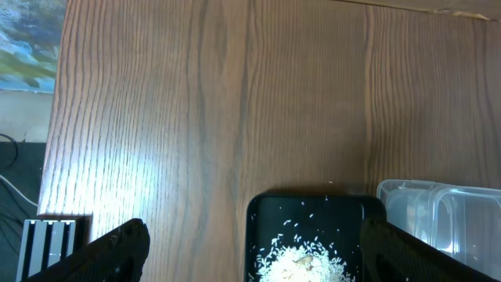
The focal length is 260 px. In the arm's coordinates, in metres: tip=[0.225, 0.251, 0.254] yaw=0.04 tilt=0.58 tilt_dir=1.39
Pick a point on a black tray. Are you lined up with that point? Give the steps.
Black tray: pixel (340, 212)
Spot straight below the gripper: (224, 186)
Gap right in the picture ≈ 0.168 m
Gap up in the picture ≈ -0.038 m
Picture right, in the arm's axes = (cos(yaw), sin(yaw)) = (cos(0.04), sin(0.04)) = (0.999, 0.040)
Picture up, in the arm's axes = (-sin(yaw), cos(yaw)) = (-0.040, 0.999)
Move = gap right × picture right + gap up × picture up = 0.168 × (0.999, 0.040) + (-0.038) × (-0.040, 0.999) = (0.169, -0.031) m
Goal = tip + move = (0.225, 0.251) + (0.169, -0.031) = (0.394, 0.220) m
Length of the move = √(0.169² + (-0.031)²) = 0.172 m
Lined up (within 0.02 m)? 0.172 ≥ 0.02, so no
